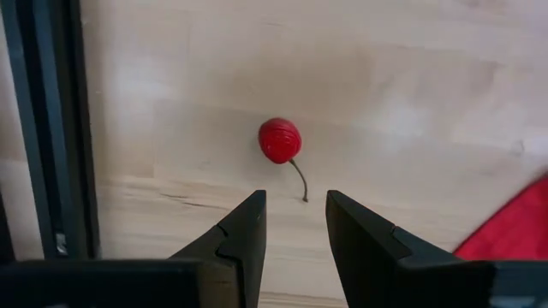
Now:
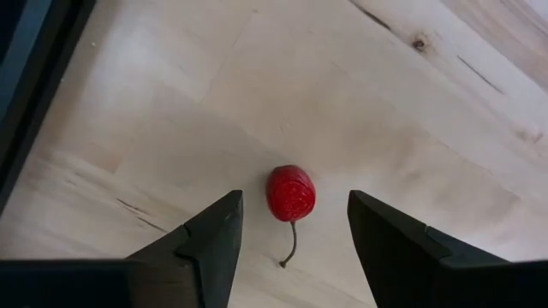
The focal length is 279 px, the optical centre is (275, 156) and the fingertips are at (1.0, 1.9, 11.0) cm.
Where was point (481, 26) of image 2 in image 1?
out of view
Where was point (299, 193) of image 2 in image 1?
[283, 137]
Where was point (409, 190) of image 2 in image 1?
[385, 99]
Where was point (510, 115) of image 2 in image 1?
out of view
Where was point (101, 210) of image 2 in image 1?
[157, 207]
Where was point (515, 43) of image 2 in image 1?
out of view
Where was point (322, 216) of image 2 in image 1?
[313, 147]
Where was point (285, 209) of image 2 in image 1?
[279, 154]
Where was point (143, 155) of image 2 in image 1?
[166, 155]
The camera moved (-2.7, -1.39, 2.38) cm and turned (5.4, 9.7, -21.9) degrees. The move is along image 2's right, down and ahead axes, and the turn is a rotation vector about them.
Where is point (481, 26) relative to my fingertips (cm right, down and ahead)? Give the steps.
In image 1: out of view, so can't triangulate
Estimated depth ≈ 11.6 cm
Right of the camera ≈ 8.7 cm
Down from the camera ≈ -5.5 cm
Offset = (right, down, depth) - fingertips = (8.7, -5.5, 11.6) - (1.0, 1.9, 11.0) = (7.7, -7.4, 0.6) cm
Would closing now pinch that exact spot? no
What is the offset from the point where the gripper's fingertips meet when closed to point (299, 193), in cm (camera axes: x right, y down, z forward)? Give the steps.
In image 1: (283, 137)
Lens distortion: small
With the camera's turn undone = (283, 137) rotated by (-5.4, -9.7, 21.9) degrees = (238, 158)
Shift in x = 238 - 299 = -61 px
Pixels from centre = 238 - 275 = -37 px
Depth = (focal length · move right - pixels from centre · move ahead) / shift = (279 · (-2.7) - (-37) · 2.38) / (-61) = (-753.3 - (-88.06)) / (-61) = -665.24 / (-61) = 10.9 cm
Right of the camera = (x - centre x) · depth / focal length = (299 - 275) · 10.9 / 279 = 0.9 cm
Down from the camera = (y - centre y) · depth / focal length = (193 - 156) · 10.9 / 279 = 1.4 cm
Offset = (right, down, depth) - fingertips = (0.9, 1.4, 10.9) - (1.0, 1.9, 11.0) = (-0.1, -0.5, -0.1) cm
Would closing now pinch that exact spot? yes
